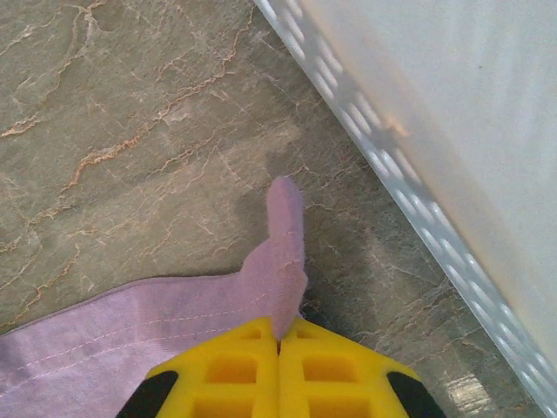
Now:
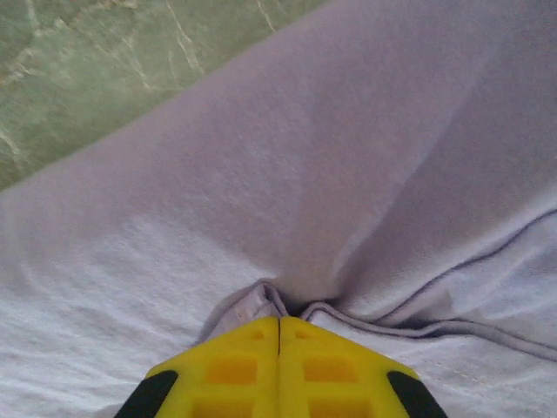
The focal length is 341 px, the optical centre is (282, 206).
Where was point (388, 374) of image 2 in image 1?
on the gripper
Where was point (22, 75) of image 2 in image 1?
out of view
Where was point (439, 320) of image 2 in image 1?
out of view
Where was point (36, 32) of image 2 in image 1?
out of view
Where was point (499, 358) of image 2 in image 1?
out of view
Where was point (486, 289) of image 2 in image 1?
out of view
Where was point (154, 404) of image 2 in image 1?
on the gripper
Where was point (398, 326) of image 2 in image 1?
out of view
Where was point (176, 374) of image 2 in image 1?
on the gripper
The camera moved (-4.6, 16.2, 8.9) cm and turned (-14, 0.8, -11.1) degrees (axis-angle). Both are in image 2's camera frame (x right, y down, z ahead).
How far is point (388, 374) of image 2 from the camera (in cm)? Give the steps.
Match in image 1: it moves with the camera, so can't triangulate
Depth ≈ 6.3 cm
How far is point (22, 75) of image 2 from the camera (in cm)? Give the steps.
Match in image 1: out of view, so can't triangulate
Depth ≈ 10.3 cm
